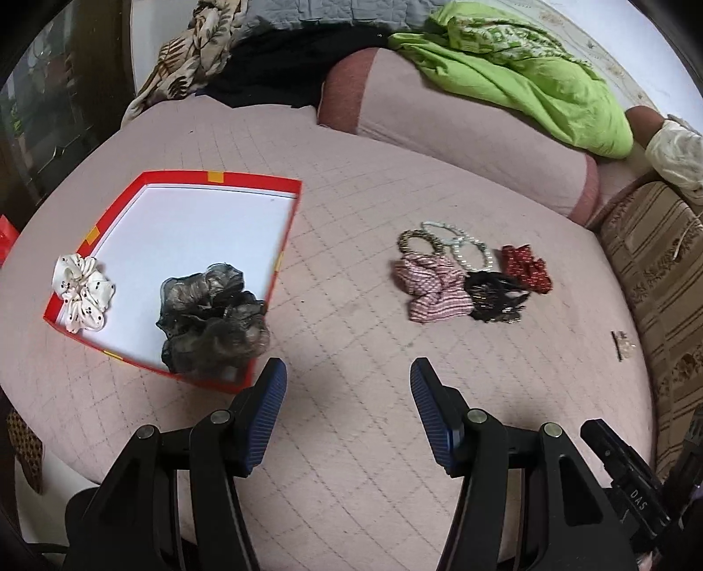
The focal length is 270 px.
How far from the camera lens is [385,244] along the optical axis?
33.2 cm

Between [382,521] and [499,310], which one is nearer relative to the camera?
[382,521]

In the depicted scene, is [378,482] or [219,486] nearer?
[219,486]

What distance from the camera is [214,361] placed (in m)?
0.166

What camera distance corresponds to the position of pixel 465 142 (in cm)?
50.3

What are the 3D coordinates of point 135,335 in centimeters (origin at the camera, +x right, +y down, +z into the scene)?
(-20.3, 3.9, 19.4)

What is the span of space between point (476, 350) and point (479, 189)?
0.370 m

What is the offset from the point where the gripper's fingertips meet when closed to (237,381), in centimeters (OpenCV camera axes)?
(-8.5, 3.2, 5.6)

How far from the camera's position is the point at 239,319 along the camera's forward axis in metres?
0.192

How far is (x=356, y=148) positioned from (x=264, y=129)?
0.625ft

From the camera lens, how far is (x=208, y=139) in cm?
40.4

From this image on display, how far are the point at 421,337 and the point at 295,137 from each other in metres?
0.436

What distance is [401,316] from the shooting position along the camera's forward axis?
0.278 meters

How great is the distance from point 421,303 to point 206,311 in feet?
0.669

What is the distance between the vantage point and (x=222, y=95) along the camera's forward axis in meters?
0.493

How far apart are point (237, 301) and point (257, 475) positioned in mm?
140

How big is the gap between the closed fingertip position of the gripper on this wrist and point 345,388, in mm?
105

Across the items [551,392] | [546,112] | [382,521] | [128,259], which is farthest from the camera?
[546,112]

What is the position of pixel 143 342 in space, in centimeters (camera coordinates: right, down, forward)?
(-19.0, 4.4, 19.4)

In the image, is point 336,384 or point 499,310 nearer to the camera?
point 336,384

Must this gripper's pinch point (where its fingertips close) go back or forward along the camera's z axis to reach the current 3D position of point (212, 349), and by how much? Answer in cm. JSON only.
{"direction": "forward", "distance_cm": 3.7}

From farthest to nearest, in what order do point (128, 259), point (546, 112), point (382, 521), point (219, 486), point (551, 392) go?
point (546, 112) > point (551, 392) > point (128, 259) > point (382, 521) > point (219, 486)

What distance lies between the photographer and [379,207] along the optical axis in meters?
0.371

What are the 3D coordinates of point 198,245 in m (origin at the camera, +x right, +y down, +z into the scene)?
(-0.169, -0.055, 0.266)

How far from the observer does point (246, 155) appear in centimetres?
39.2

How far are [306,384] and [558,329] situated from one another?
14.47 inches

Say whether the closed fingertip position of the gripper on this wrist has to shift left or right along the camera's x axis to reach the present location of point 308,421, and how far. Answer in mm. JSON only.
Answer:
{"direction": "left", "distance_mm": 33}
